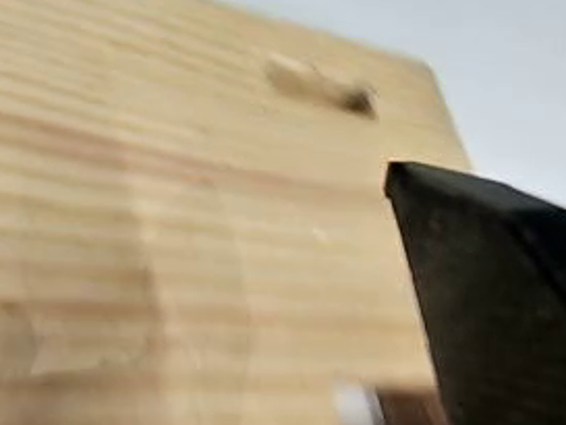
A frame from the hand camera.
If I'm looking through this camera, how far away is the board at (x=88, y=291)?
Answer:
About 11.8 cm.
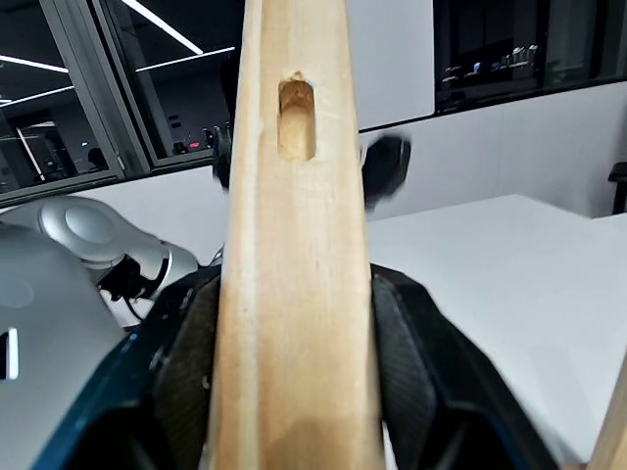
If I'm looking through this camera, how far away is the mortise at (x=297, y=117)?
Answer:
About 9.4 cm.
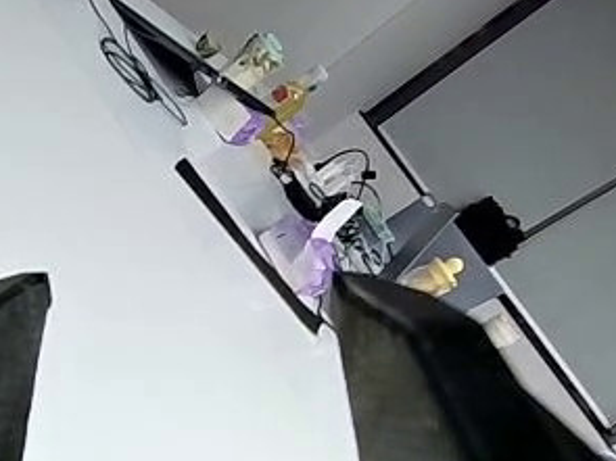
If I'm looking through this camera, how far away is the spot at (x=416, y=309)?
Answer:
About 8.0 cm.
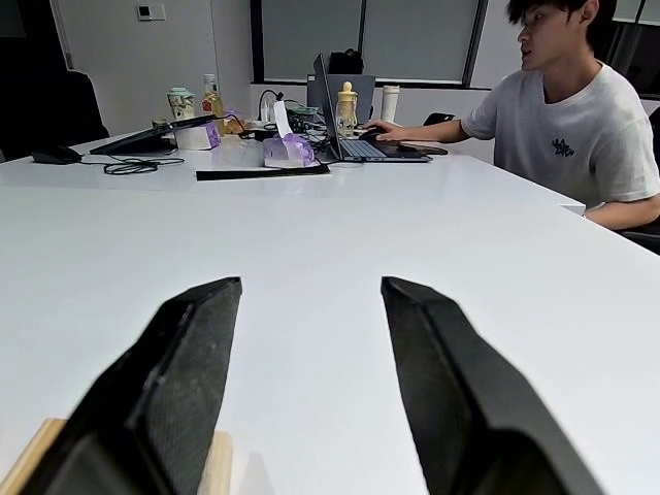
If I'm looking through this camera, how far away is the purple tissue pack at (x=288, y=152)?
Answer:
About 67.4 cm.
